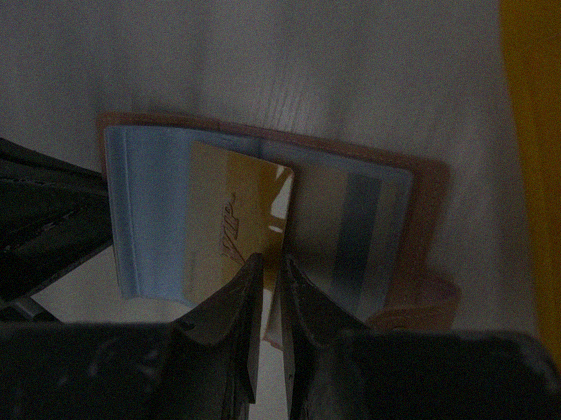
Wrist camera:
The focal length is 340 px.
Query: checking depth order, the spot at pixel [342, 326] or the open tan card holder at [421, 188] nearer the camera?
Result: The spot at pixel [342, 326]
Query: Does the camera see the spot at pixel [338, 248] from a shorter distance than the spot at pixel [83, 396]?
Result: No
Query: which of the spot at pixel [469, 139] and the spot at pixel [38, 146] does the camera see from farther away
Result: The spot at pixel [38, 146]
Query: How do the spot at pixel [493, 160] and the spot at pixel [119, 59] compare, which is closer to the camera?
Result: The spot at pixel [493, 160]
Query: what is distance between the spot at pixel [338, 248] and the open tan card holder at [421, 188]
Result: 3.9cm
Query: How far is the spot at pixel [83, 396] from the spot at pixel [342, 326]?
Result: 5.6cm
